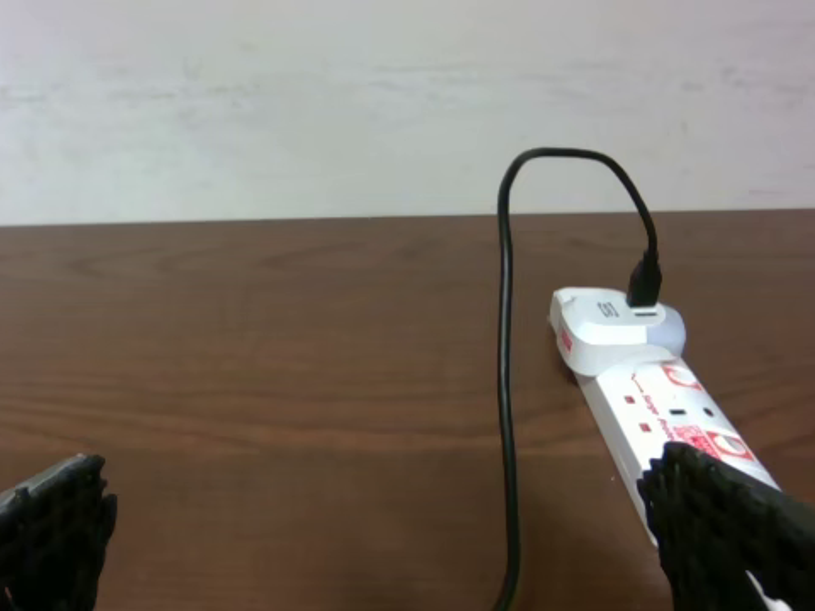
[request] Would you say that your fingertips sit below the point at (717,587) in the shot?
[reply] no
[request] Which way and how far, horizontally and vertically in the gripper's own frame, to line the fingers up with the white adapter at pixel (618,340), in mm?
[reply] 148 mm to the right, 83 mm down
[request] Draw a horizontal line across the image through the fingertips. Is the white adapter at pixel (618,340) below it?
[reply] no
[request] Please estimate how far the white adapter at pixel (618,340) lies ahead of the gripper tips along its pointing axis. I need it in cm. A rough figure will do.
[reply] approximately 21 cm
